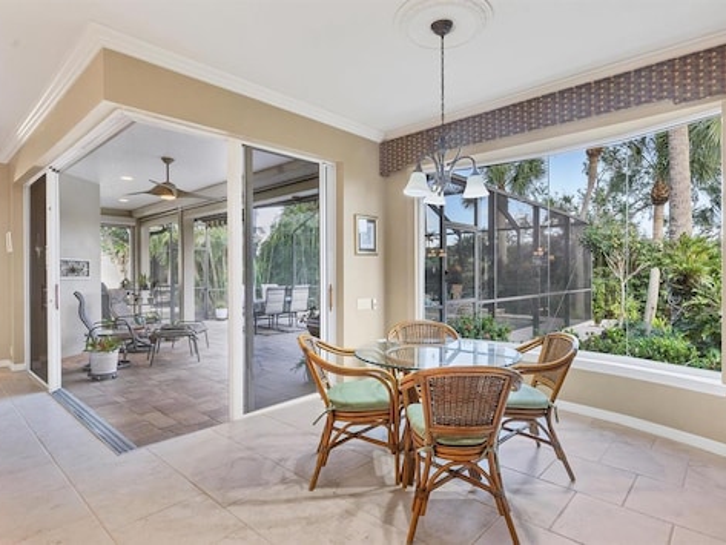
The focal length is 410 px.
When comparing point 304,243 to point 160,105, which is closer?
point 160,105

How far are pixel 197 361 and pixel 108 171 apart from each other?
3.15 meters

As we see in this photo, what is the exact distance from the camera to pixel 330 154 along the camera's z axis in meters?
4.08

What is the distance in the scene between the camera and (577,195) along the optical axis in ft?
11.6

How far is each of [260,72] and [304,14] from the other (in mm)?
873

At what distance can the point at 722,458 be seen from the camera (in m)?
2.49

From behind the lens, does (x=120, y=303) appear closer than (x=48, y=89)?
No

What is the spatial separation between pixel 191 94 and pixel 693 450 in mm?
4357

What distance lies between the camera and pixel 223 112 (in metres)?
3.31

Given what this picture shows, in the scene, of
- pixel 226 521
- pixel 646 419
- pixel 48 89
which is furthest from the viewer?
pixel 48 89

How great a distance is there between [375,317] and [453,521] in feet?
8.60

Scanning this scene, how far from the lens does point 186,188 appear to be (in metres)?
7.61

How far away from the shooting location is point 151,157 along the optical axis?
5592 millimetres

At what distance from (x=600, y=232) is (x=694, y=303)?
34.6 inches

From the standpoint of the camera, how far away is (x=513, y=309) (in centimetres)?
400

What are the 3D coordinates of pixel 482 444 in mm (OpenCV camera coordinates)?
(576, 818, 1902)

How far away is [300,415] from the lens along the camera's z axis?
3.58 meters

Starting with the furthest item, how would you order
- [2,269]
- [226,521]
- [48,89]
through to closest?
[2,269] → [48,89] → [226,521]

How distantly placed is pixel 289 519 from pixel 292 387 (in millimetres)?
1981

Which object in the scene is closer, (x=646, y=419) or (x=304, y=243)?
(x=646, y=419)

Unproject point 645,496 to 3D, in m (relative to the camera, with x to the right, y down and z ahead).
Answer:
(1.55, 1.23, 2.12)

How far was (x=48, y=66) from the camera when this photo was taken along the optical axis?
3.19 m

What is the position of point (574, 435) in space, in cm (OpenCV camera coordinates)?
(159, 122, 293)
